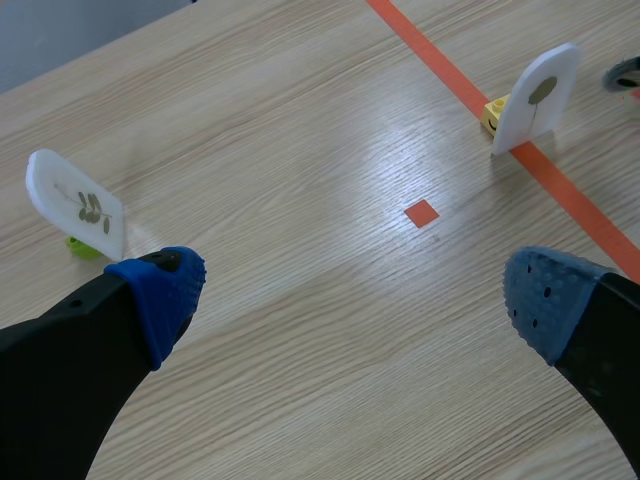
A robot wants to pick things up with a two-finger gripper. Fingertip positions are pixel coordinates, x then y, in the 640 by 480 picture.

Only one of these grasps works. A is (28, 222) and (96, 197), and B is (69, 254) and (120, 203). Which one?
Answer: A

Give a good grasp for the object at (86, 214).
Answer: [[52, 239], [75, 154]]

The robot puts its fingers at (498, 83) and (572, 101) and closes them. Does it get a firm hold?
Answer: Yes

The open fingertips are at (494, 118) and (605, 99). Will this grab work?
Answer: No

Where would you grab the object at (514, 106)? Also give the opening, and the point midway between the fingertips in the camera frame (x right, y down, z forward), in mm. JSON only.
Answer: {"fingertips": [[490, 106], [589, 75]], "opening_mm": 72, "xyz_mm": [154, -112, 277]}

